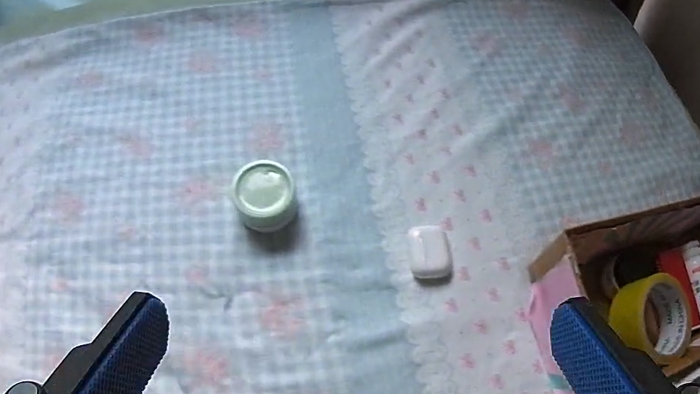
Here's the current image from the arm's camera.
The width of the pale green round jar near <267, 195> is sixty-eight millimetres.
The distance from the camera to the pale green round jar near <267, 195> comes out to four hundred seventy-two millimetres.
